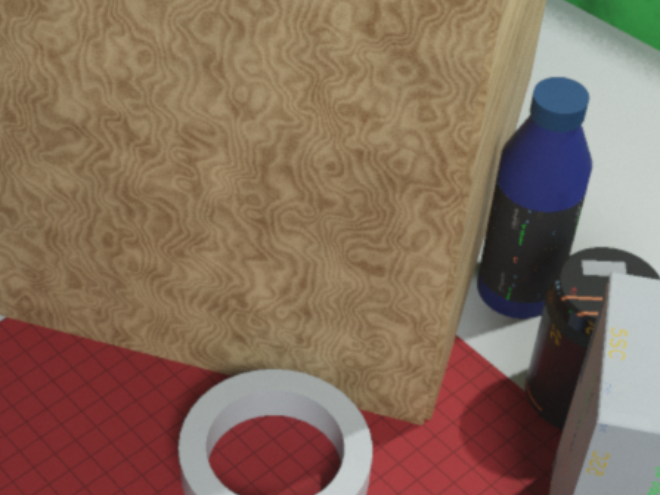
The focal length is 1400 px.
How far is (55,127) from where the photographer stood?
712 mm

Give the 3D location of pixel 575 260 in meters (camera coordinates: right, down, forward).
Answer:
(0.131, 0.007, 0.762)

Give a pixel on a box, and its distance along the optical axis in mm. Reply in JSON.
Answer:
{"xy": [651, 449], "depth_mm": 618}

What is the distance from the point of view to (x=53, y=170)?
736 mm

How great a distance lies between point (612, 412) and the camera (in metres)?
0.614

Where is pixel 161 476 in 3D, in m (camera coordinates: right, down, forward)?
(-0.094, 0.128, 0.775)

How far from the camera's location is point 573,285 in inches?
29.52

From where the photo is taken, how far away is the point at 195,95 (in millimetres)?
669

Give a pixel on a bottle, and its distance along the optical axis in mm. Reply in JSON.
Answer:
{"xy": [536, 200], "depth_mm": 790}

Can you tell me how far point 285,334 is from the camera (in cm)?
78.2

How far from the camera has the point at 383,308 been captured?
2.436 ft

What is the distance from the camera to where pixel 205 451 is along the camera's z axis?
759 millimetres
